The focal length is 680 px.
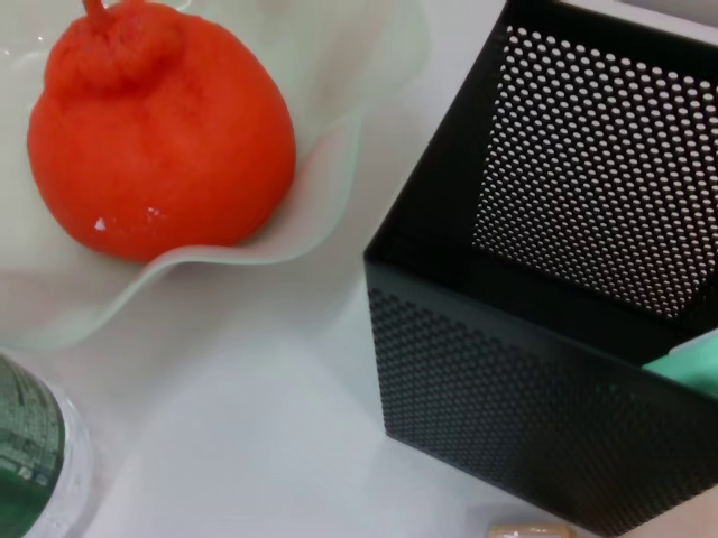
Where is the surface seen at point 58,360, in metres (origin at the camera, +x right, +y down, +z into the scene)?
(-0.103, 0.030, 0.229)

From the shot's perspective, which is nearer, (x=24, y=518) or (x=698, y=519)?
(x=24, y=518)

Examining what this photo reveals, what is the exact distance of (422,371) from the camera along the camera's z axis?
14.5 cm

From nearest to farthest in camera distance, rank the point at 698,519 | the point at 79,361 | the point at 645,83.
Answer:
the point at 645,83, the point at 698,519, the point at 79,361

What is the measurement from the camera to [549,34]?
0.478ft

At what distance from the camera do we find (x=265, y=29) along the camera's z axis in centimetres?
28.3

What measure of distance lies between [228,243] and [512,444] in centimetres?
11.6

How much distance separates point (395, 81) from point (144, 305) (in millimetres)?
114

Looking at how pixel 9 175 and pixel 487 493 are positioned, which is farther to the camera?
pixel 9 175

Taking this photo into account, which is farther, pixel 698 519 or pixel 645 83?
pixel 698 519

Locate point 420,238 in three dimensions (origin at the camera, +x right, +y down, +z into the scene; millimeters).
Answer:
(11, -7, 142)

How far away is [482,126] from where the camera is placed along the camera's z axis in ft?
0.532

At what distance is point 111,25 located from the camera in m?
0.200

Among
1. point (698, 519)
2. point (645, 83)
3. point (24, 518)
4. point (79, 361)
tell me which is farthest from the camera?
point (79, 361)

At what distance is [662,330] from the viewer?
0.696 feet

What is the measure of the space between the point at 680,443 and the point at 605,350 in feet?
0.318

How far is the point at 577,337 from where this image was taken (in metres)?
0.214

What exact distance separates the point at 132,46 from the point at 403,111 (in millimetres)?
109

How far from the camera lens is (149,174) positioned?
0.674 ft

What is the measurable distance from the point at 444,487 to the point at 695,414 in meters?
0.109

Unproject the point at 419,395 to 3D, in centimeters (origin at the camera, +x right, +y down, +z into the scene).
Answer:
(1.2, 2.9, 16.1)

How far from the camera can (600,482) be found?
0.153 metres
